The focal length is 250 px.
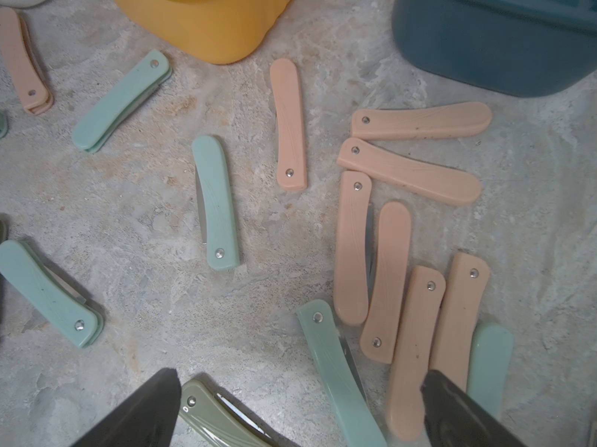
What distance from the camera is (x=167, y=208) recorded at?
0.650 ft

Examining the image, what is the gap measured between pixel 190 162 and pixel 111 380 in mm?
158

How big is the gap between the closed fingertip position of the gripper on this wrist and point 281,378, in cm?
8.5

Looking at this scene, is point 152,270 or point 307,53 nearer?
point 152,270

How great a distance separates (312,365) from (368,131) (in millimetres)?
161

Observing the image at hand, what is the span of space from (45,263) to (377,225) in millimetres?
255

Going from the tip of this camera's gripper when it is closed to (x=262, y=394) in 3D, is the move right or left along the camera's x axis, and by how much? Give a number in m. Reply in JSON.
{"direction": "left", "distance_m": 0.025}

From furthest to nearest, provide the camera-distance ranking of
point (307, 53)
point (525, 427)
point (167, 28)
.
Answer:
point (307, 53)
point (167, 28)
point (525, 427)

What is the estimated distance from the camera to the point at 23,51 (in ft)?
0.756

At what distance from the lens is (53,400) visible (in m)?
0.170

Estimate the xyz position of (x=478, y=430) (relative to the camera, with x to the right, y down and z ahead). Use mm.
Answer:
(47, 50, 62)

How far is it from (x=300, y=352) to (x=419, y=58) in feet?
0.728

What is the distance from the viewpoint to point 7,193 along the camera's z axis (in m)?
0.209

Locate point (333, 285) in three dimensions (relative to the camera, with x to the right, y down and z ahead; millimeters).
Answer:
(24, 40, 171)

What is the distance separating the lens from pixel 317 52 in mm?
218

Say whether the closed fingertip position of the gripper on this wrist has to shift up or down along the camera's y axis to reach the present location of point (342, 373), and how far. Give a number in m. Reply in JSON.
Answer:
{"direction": "down", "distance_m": 0.035}

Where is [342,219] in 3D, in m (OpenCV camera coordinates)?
(0.031, -0.002, 0.176)

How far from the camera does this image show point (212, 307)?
0.179m

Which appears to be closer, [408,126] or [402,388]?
[402,388]

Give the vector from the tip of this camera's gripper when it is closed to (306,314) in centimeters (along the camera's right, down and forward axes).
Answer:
(0.5, 0.2, 7.2)

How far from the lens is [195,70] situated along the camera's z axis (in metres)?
0.222

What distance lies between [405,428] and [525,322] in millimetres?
104

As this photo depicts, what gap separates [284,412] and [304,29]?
27.9 cm

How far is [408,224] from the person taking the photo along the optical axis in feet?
0.563

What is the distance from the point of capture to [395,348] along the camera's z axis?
0.159m

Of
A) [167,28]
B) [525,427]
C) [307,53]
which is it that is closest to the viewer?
[525,427]

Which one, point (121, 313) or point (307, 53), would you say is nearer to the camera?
point (121, 313)
